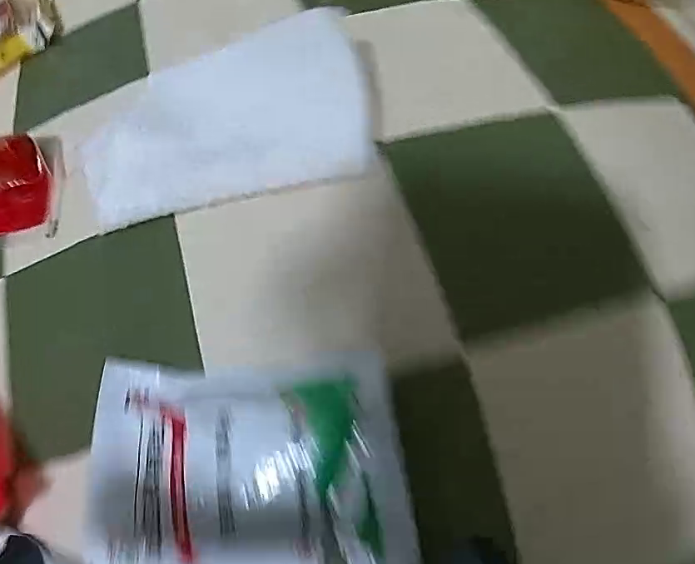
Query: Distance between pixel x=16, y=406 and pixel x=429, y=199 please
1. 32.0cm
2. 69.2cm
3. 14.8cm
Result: 3. 14.8cm
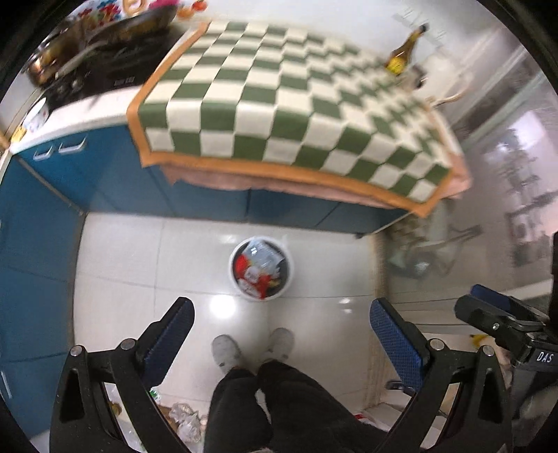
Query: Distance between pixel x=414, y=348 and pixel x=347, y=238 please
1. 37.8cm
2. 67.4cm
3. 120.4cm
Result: 3. 120.4cm
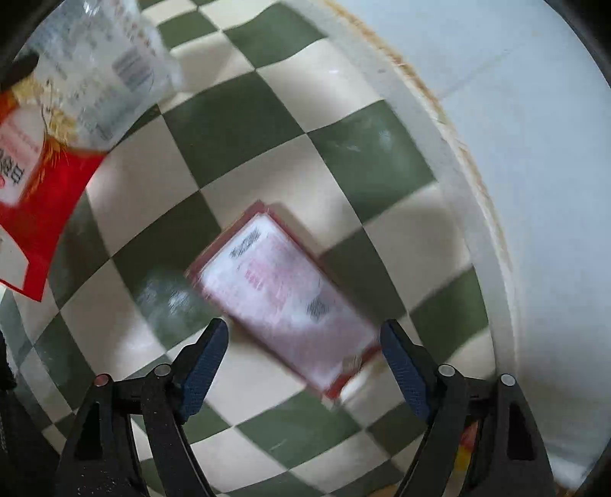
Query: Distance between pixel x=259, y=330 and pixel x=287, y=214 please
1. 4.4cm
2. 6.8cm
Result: 2. 6.8cm
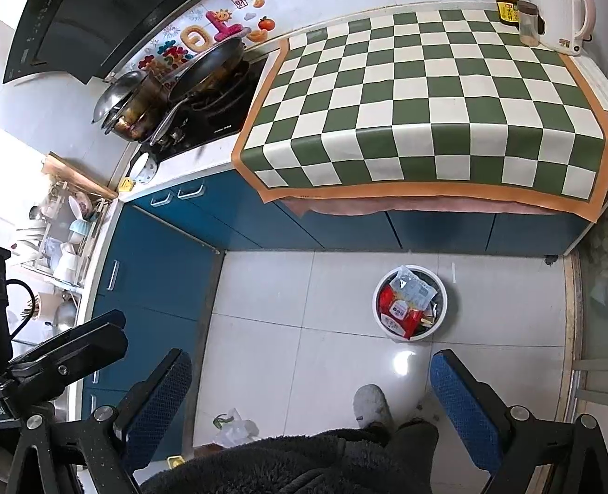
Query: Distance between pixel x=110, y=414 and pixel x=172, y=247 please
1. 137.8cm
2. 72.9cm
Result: 1. 137.8cm
